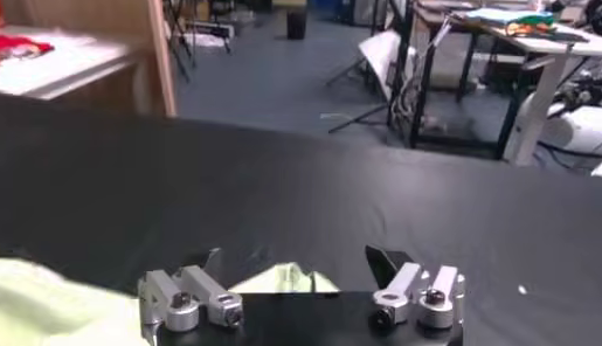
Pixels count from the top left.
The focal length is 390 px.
| more remote of the point at 413,235 and the point at 263,77 | The point at 263,77 |
| the point at 203,35 depth estimate | 4.67 m |
| which nearer the point at 84,160 or the point at 552,70 | The point at 84,160 |
| the point at 470,175 depth estimate | 0.52 m |
| the point at 346,52 camera range | 4.53 m |
